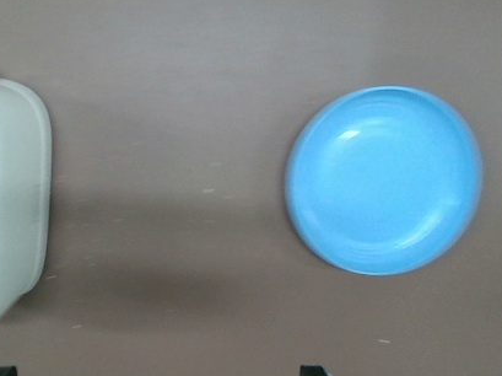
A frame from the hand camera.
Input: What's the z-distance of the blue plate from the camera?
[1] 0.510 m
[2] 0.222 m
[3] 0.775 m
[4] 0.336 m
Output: 1
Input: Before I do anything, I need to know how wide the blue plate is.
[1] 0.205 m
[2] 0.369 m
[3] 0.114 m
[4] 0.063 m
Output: 1
